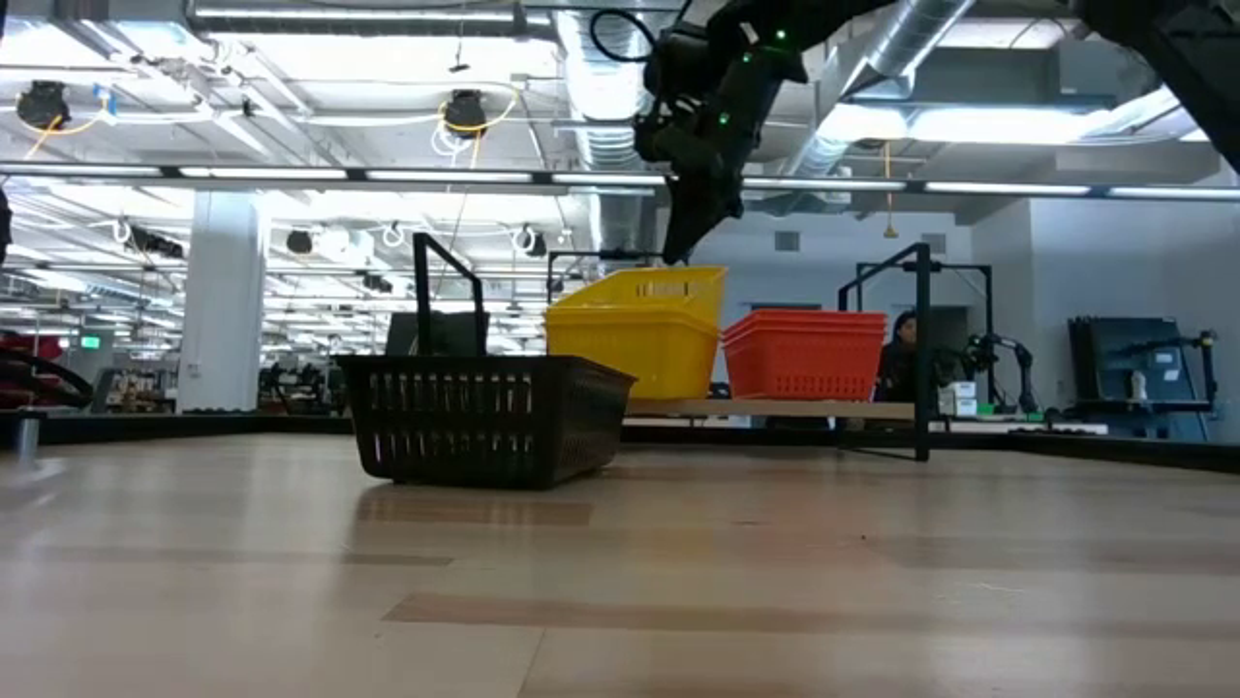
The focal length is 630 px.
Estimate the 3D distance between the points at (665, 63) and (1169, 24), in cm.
38.2
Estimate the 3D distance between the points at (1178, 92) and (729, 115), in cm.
32.3
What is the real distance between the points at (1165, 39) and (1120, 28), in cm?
4.1
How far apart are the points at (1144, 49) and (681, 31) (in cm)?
37.6
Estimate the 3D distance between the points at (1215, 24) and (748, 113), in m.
0.317
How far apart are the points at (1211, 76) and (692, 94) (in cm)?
38.2
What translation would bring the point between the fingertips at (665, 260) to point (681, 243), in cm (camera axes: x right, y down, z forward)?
1.4, -1.5, -1.4
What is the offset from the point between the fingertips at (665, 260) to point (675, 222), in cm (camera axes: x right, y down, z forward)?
0.8, -3.5, -1.6
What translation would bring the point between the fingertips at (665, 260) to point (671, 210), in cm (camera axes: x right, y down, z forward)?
0.4, -4.5, -1.8
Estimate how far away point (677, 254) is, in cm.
61.2
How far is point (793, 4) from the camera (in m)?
0.551
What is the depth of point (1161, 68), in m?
0.449
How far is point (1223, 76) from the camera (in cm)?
40.8
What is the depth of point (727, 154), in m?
0.579
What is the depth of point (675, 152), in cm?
52.2
